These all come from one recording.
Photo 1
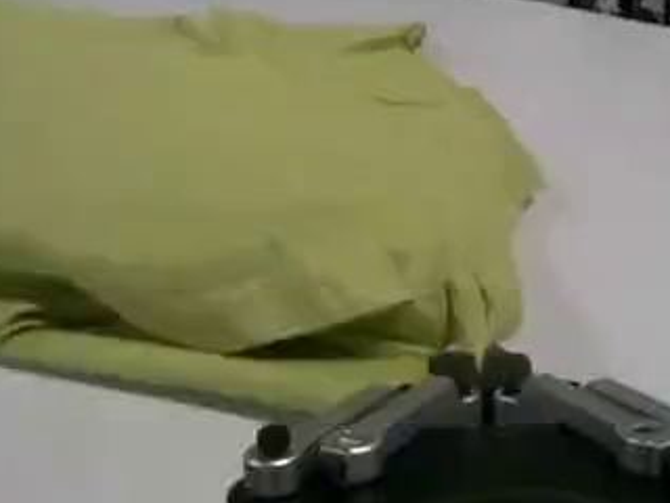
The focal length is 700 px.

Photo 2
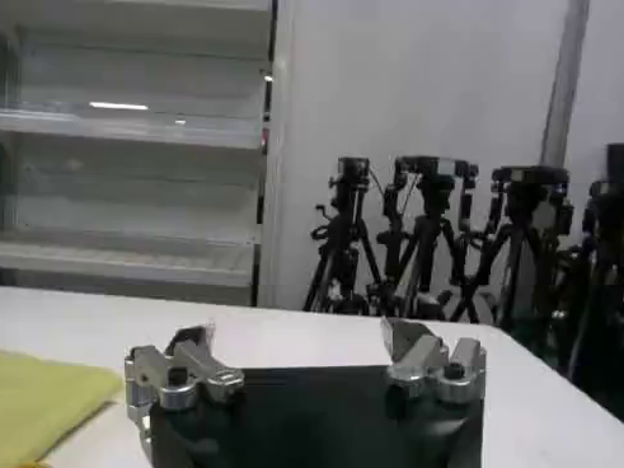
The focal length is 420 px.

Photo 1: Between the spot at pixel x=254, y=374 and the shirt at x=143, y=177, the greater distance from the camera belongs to the shirt at x=143, y=177.
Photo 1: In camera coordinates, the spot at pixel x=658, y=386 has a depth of 24.1cm.
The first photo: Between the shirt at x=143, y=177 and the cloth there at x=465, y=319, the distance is 16.2cm.
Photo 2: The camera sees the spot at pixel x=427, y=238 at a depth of 125.6cm.
